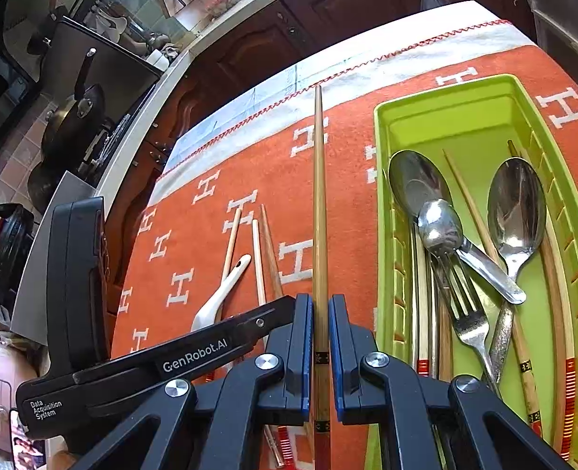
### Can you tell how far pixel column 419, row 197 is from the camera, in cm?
approximately 18 centimetres

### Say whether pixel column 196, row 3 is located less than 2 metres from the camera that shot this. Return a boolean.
true

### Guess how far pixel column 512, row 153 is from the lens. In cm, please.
approximately 16 centimetres

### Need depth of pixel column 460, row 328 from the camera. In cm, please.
approximately 14 centimetres

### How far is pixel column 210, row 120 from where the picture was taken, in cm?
approximately 55 centimetres

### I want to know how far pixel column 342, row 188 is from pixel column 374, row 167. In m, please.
approximately 0.03 metres

